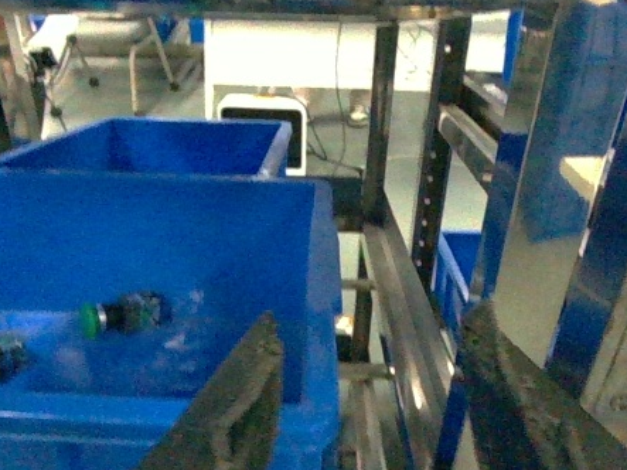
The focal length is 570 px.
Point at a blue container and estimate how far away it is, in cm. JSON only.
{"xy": [142, 146], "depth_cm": 103.5}
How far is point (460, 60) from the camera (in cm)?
89.7
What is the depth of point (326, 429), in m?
0.263
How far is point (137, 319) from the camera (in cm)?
60.7
